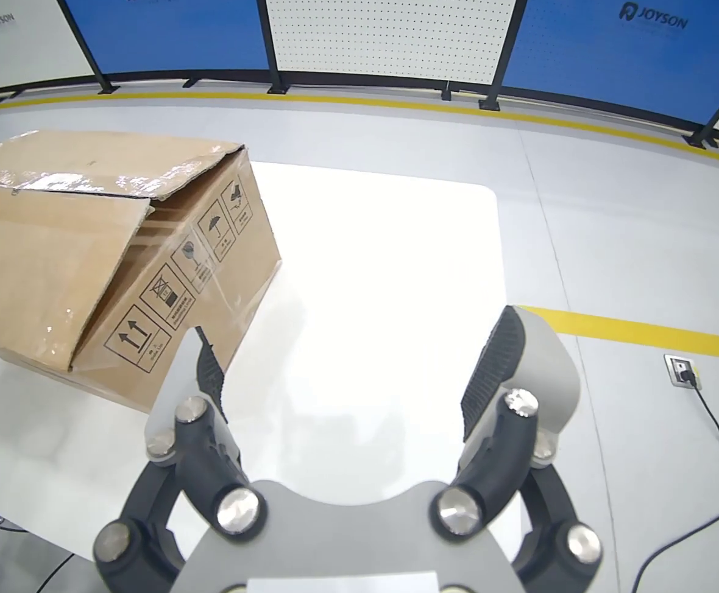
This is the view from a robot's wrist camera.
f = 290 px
1. the surface at (47, 324) vs the surface at (82, 161), which is further away
The surface at (82, 161), it's more distant.
2. the surface at (638, 193) vs the surface at (418, 306), which is further away
The surface at (638, 193) is deeper.
3. distance camera the surface at (559, 270)
117.3 cm from the camera.
4. Is it more than 110 cm from the camera to the surface at (307, 151)? Yes or no?
Yes.
5. From this vantage point, how far off is the surface at (479, 274)?
Its depth is about 39.5 cm.
6. Q: distance between the surface at (82, 161) and the surface at (418, 306)?
I get 37.9 cm.
